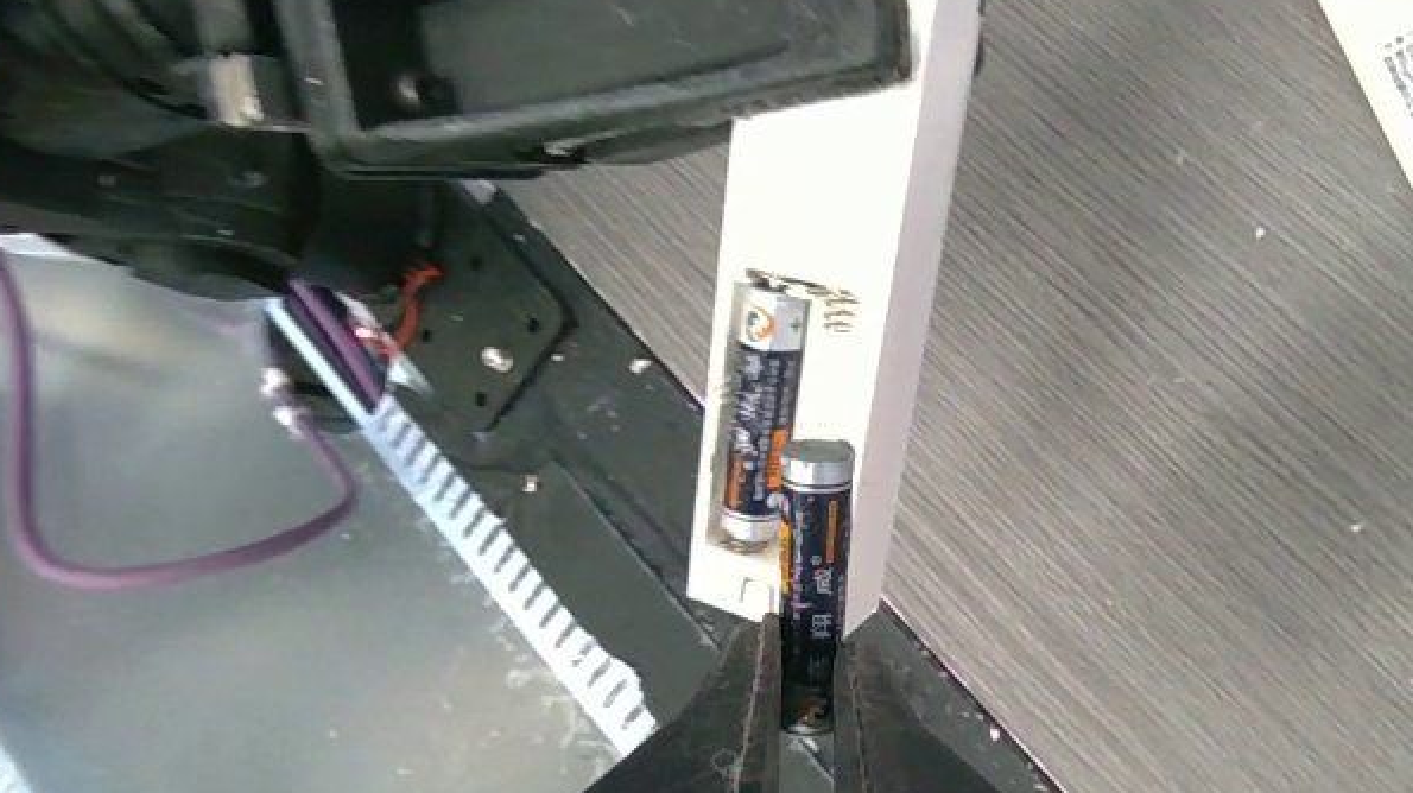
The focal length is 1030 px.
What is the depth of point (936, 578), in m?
0.365
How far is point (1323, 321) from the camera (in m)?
0.310
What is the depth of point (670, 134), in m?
0.179
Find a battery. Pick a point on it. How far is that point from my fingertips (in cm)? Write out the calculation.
Where the fingertips would meet: at (808, 656), depth ≈ 14.9 cm
Battery: at (770, 312), depth ≈ 15.8 cm
Ahead = object depth − fingertip depth = 15.8 − 14.9 = 0.9 cm
Right of the fingertips ≈ -0.6 cm
Down from the fingertips ≈ -5.2 cm
Straight-line distance = √(ahead² + right² + down²) = √(0.9² + (-0.6)² + (-5.2)²) = 5.3 cm
